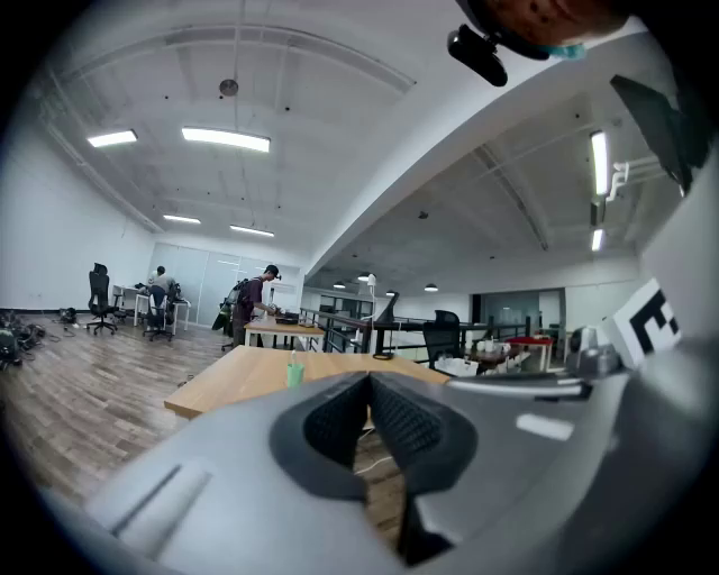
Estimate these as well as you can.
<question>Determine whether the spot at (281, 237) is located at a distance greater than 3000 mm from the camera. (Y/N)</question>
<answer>Y.</answer>
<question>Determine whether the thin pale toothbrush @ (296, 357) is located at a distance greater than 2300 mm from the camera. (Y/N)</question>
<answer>N.</answer>
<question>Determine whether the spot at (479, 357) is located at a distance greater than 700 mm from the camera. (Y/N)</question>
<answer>Y.</answer>
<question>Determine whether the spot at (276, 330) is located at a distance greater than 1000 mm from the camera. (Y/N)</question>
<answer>Y.</answer>
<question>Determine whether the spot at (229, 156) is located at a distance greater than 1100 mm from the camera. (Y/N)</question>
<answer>Y.</answer>
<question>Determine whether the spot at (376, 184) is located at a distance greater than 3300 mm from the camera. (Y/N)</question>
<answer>N.</answer>
